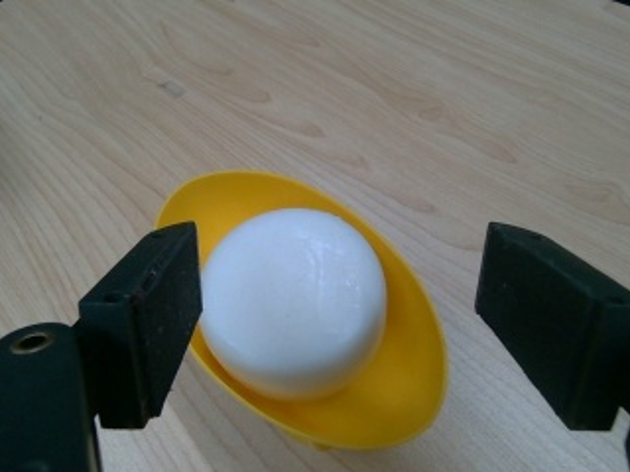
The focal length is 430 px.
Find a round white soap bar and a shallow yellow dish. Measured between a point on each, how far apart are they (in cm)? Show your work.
Round white soap bar: pixel (292, 276), depth ≈ 14.2 cm
Shallow yellow dish: pixel (382, 410), depth ≈ 13.9 cm
Offset in the image plane ≈ 5.2 cm
Depth offset = 14.2 - 13.9 = 0.3 cm
Total distance = sqrt(offset in the image plane^2 + depth offset^2) = sqrt(5.2^2 + 0.3^2) = 5.2 cm
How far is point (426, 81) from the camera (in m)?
0.281
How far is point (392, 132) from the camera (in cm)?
25.9
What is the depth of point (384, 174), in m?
0.243
